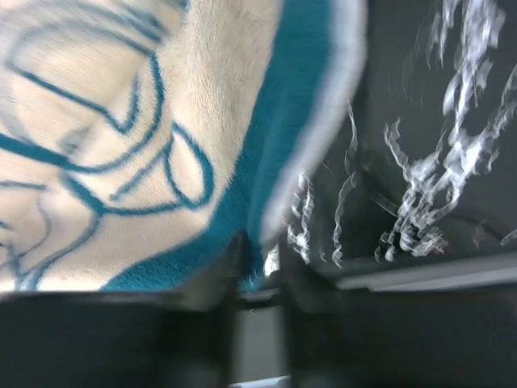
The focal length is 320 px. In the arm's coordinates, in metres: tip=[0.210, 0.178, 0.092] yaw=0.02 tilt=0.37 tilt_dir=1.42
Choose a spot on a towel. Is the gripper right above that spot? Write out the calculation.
Towel: pixel (164, 123)
Going straight down, the gripper lands at: (251, 173)
Error right in the image ≈ -0.054 m
Error up in the image ≈ 0.034 m
Image right, in the arm's axes = (cos(yaw), sin(yaw)) = (cos(0.02), sin(0.02)) = (1.000, 0.020)
Image up, in the arm's axes = (-sin(yaw), cos(yaw)) = (-0.020, 1.000)
Move = error right × image right + error up × image up = -0.054 × (1.000, 0.020) + 0.034 × (-0.020, 1.000) = (-0.055, 0.033) m
Goal = tip + move = (0.210, 0.178) + (-0.055, 0.033) = (0.155, 0.211) m
Length of the move = √((-0.055)² + 0.033²) = 0.064 m
Lined up (within 0.02 m)? 0.064 ≥ 0.02, so no
